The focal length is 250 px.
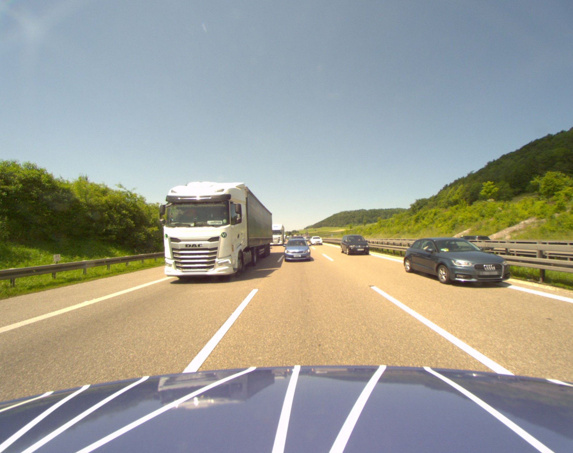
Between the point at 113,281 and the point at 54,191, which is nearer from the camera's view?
the point at 113,281

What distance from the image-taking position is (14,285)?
27.6ft

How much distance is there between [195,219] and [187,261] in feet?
7.12

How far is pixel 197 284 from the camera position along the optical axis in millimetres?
9334

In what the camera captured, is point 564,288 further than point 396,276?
No

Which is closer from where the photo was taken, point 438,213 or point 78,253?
point 78,253

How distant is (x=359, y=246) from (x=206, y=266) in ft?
45.0

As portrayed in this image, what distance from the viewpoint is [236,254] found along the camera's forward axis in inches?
383

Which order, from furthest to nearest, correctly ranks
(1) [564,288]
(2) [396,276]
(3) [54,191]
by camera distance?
(3) [54,191], (2) [396,276], (1) [564,288]

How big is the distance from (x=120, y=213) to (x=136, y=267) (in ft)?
22.0

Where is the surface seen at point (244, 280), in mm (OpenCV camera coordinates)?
(-1609, 2151, 9950)

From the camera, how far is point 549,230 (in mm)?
29170

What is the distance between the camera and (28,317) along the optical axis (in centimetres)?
588

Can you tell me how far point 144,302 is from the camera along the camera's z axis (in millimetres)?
7025

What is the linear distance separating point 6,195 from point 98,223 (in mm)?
5016

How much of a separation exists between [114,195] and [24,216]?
690 cm

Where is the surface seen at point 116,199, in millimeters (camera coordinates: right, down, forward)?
(-12244, -1863, 19012)

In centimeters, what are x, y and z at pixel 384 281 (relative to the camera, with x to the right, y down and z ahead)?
(352, 196, 877)

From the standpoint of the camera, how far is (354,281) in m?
8.96

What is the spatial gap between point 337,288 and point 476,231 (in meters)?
47.1

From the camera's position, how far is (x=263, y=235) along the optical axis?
17.5 meters

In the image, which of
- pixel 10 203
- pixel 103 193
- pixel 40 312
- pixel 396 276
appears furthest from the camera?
pixel 103 193

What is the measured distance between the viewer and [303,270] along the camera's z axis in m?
12.2
